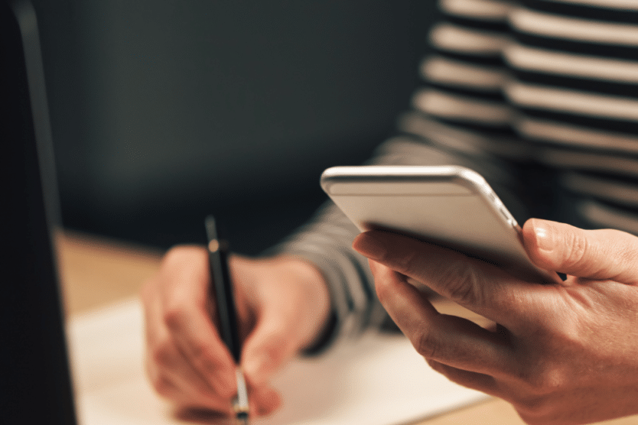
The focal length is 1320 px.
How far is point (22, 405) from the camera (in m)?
0.431
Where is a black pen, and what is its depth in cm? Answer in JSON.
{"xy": [228, 315], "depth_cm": 80.6}
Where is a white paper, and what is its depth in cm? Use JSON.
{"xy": [303, 388], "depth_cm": 83.8}
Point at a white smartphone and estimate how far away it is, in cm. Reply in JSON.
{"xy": [433, 209], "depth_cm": 54.3}
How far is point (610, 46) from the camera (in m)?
1.035
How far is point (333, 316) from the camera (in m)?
0.945
